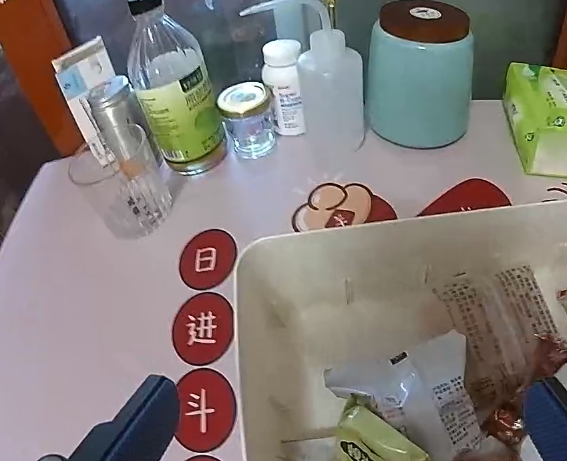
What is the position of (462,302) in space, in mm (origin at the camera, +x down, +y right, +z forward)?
(47, 117, 250)

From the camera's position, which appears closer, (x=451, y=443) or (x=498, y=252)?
(x=451, y=443)

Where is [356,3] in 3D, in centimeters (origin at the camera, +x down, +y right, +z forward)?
(-25.7, 7.2, 40.6)

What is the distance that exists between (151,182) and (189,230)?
0.060 metres

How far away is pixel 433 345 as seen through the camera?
0.768 feet

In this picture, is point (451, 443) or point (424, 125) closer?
point (451, 443)

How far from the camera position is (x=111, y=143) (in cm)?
41.1

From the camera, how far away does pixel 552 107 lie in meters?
0.334

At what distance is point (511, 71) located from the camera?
0.396m

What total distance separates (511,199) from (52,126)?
1.835ft

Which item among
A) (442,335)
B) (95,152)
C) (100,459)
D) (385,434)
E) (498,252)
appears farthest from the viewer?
(95,152)

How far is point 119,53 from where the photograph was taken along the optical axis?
429mm

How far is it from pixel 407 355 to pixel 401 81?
25.4cm

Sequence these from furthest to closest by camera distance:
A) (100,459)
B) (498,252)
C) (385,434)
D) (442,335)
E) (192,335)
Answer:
(192,335) > (498,252) > (442,335) > (385,434) > (100,459)

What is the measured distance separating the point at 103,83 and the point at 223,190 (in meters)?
0.180

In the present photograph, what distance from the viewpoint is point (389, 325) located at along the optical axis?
0.294 metres

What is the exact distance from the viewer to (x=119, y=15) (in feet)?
1.299

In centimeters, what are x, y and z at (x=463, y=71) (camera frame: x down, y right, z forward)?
(-15.5, 16.4, 34.3)

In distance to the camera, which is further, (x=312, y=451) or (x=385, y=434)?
(x=312, y=451)

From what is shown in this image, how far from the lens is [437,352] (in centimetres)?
22.6

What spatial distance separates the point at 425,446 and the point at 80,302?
0.328 metres

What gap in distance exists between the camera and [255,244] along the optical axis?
0.253 m

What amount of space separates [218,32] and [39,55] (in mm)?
222
